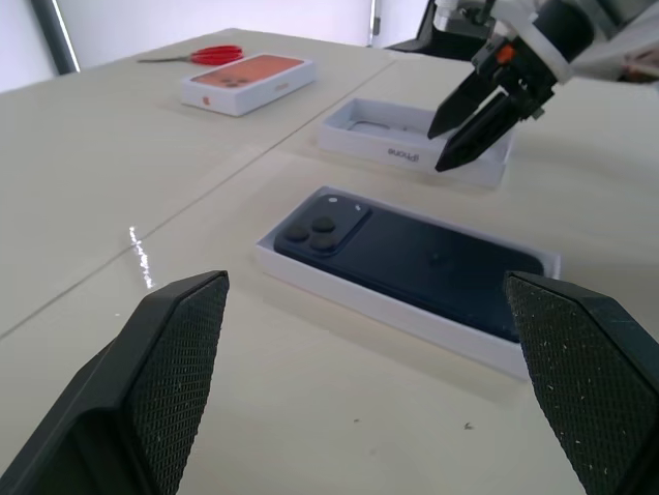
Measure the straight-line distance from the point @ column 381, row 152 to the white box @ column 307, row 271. About 185 millimeters
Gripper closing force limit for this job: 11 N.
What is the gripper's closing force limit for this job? 11 N
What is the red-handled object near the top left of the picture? A pair of scissors
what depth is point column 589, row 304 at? About 73 millimeters
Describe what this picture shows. A dark blue phone lies in an open white box on a pale tabletop, with other white boxes, red-handled scissors and a black robot gripper further back, and two dark gripper fingers in the foreground.
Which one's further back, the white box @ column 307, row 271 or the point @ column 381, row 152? The point @ column 381, row 152
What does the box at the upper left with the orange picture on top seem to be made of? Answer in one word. Cardboard
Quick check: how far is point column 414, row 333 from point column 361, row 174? About 185 millimeters
